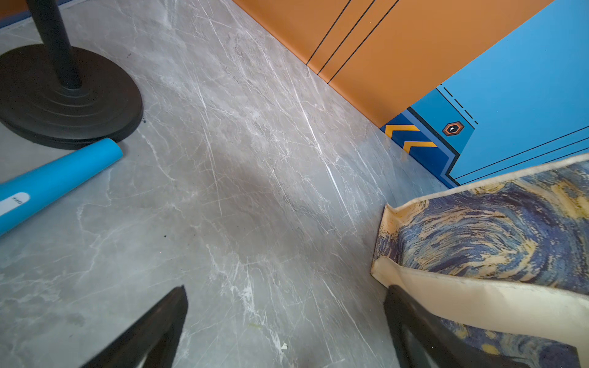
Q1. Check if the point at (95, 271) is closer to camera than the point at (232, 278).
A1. yes

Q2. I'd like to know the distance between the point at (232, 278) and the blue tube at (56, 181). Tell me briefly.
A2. approx 17.5 cm

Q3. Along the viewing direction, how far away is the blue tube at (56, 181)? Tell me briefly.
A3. Roughly 17.1 cm.

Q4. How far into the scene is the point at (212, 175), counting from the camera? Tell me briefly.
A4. Close to 26.6 cm.

